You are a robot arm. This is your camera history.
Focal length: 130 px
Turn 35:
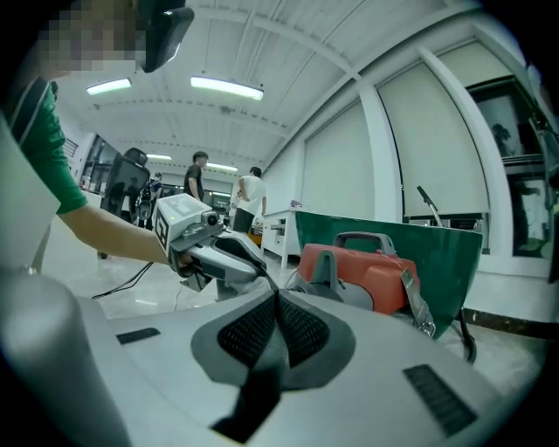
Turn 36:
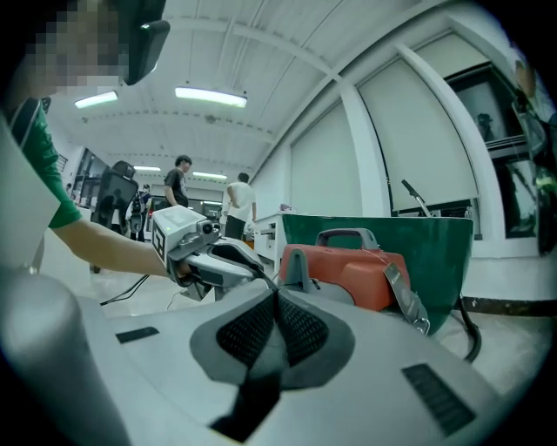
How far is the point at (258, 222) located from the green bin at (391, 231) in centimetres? I'd say 196.2cm.
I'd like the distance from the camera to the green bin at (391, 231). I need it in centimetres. Roughly 40.0cm from the viewpoint.
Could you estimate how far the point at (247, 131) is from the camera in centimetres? I'd estimate 250.9cm.
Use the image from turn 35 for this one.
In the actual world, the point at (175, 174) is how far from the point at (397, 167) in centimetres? Best guess: 668.1cm.
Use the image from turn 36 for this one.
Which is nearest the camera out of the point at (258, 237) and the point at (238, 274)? Should be the point at (238, 274).
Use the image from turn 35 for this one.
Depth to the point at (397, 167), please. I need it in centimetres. It's about 95.5cm away.
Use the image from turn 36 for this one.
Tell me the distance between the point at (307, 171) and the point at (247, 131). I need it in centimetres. I'd say 168.7cm.
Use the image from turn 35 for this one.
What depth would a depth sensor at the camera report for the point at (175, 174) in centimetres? That's 443.9cm.
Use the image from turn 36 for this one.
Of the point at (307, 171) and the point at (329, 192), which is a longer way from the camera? The point at (307, 171).
